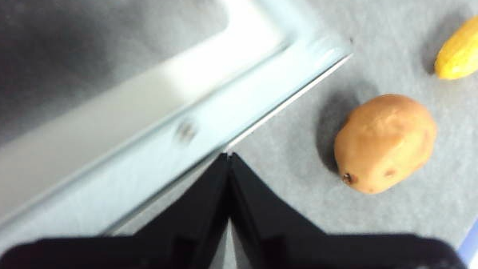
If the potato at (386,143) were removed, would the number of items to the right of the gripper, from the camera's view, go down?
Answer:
yes
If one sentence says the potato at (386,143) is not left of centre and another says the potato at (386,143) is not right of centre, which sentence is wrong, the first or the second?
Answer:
the second
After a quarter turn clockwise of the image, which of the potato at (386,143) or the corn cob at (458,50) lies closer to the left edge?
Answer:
the potato
